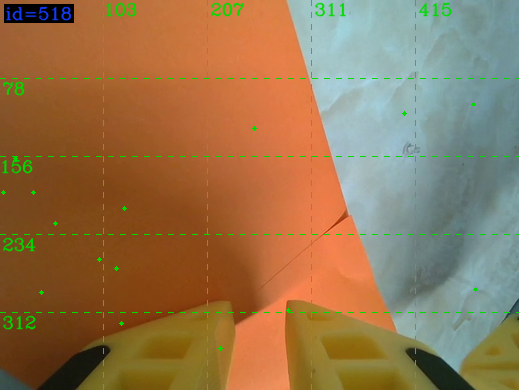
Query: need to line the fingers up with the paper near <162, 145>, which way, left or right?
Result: left
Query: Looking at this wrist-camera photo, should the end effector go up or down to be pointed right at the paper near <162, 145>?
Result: up
